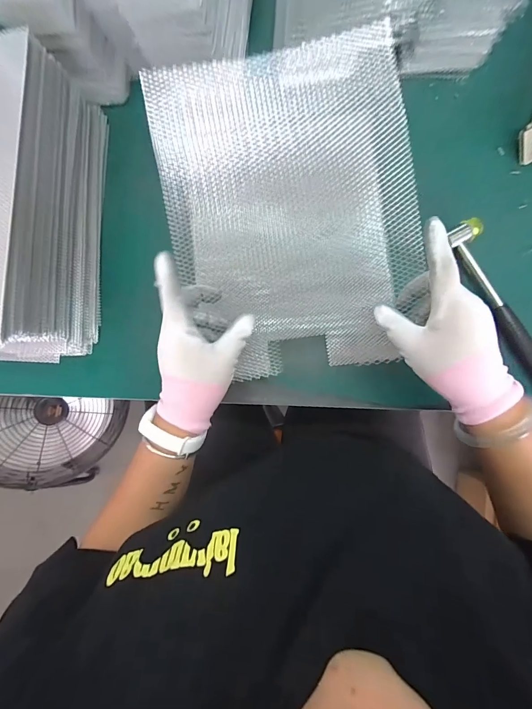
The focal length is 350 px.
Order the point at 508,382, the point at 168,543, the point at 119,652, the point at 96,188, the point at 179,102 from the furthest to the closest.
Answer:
the point at 96,188 → the point at 179,102 → the point at 508,382 → the point at 168,543 → the point at 119,652

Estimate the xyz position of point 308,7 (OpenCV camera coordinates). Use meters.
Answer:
(0.054, -0.441, 0.443)

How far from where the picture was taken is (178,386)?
35.1 cm

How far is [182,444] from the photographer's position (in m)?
0.346

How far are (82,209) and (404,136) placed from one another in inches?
15.74

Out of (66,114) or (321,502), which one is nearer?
(321,502)

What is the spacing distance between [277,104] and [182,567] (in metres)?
0.427

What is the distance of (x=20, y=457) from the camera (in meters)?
0.909

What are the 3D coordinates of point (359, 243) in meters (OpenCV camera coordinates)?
(0.102, -0.121, 0.381)

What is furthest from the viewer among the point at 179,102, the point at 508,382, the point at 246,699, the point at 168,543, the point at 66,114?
the point at 66,114

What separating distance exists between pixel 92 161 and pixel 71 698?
0.556m

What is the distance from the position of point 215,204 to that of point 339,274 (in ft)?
0.509

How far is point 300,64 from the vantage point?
1.144 ft

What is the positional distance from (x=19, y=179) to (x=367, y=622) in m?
0.503

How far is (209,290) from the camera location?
14.53 inches

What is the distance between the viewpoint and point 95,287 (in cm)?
47.6

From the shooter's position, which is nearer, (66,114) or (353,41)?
(353,41)

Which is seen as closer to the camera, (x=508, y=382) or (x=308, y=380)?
(x=508, y=382)

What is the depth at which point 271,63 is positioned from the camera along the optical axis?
35.0cm

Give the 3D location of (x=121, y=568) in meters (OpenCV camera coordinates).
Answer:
(-0.106, 0.157, 0.256)

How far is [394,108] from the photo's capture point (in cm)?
34.0

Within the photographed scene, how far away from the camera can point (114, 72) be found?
0.482 metres

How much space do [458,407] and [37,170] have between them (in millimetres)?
508
